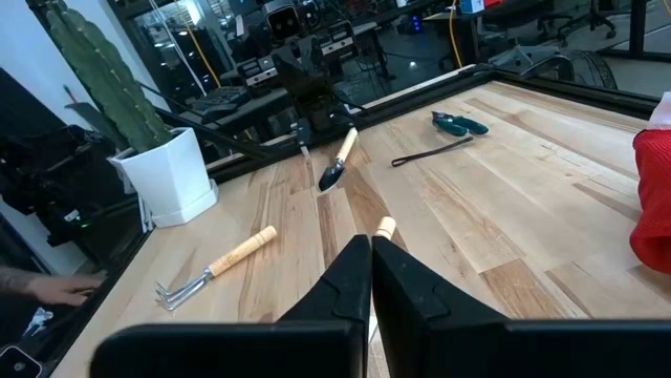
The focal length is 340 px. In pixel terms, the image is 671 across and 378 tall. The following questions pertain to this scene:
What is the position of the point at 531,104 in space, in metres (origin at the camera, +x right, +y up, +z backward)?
(0.302, 0.136, -0.540)

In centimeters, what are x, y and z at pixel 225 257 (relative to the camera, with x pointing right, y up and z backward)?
(-14.6, -8.6, -42.3)

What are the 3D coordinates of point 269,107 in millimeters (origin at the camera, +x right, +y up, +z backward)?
(-236, 265, -1102)

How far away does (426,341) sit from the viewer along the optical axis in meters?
0.06

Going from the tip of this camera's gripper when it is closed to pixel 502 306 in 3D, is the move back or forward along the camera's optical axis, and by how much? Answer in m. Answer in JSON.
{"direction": "forward", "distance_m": 0.144}

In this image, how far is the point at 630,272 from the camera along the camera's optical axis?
24.1cm

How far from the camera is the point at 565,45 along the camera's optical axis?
3393 mm

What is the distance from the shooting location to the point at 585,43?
3.22 m

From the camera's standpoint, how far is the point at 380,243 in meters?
0.10

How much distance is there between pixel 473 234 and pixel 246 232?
31.6 centimetres

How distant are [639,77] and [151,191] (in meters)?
3.13

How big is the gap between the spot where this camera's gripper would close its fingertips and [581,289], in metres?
0.22

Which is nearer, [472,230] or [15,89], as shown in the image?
[472,230]

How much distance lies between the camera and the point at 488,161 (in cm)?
44.0

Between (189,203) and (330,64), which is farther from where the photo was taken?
(189,203)

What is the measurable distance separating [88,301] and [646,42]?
3.92 meters

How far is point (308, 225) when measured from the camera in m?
0.45

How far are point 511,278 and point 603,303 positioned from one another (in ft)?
0.20

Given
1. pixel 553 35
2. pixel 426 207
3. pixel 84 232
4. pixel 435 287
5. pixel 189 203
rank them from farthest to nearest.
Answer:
1. pixel 553 35
2. pixel 84 232
3. pixel 189 203
4. pixel 426 207
5. pixel 435 287

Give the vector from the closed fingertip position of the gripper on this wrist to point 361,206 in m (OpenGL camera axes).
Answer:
(0.014, -0.004, -0.340)

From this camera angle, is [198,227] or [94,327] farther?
[198,227]

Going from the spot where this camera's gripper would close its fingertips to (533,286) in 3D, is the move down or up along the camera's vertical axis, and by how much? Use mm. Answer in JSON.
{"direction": "down", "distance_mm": 56}

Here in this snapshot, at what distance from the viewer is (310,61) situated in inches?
18.81

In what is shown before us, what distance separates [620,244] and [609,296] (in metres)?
0.06

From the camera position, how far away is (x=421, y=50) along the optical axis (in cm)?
402.0

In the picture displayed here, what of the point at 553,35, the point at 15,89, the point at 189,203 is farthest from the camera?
the point at 553,35

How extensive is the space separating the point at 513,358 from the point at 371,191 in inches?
17.34
